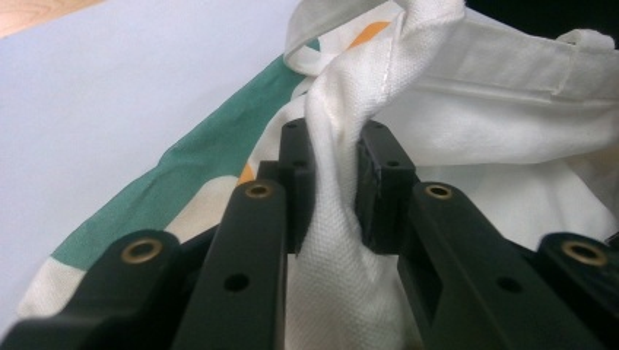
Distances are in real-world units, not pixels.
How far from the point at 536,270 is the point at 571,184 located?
0.634 feet

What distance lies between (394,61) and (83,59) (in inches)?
10.21

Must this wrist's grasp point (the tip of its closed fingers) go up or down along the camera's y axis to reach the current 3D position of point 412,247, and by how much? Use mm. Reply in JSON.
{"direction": "down", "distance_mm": 22}

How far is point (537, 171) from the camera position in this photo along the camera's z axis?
21.0cm

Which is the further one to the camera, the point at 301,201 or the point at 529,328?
the point at 301,201

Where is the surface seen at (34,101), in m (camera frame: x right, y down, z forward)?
(-0.194, -0.052, 0.222)

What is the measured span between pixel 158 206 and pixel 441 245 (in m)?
0.171

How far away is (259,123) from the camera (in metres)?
0.222

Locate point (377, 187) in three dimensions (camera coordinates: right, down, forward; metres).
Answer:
(0.018, 0.003, 0.083)

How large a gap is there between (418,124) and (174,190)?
0.145m

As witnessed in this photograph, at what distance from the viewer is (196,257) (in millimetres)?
70

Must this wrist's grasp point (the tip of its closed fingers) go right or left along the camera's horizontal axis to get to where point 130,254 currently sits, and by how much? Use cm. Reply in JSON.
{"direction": "left", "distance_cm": 4.0}

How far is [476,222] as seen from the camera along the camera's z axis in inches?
2.65

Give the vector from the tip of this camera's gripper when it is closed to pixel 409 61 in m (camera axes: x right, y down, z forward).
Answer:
(0.030, -0.034, 0.001)

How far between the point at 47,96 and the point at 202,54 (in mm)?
118

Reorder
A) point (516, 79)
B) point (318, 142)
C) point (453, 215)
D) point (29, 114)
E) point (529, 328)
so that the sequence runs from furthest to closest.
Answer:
1. point (29, 114)
2. point (516, 79)
3. point (318, 142)
4. point (453, 215)
5. point (529, 328)

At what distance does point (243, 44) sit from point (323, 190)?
24.7 centimetres

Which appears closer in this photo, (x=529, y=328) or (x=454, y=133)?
(x=529, y=328)

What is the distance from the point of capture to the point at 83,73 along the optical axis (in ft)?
0.797

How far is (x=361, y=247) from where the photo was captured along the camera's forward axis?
8.9 centimetres

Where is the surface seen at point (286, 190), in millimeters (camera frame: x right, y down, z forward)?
(-6, 4, 85)

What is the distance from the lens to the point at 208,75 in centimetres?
26.2

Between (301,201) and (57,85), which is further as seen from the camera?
(57,85)

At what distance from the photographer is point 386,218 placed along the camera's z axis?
8.5 cm

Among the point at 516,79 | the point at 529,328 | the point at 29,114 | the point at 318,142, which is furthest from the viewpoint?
the point at 29,114

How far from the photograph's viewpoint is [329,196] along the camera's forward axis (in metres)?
0.088

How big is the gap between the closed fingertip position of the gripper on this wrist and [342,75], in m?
0.030
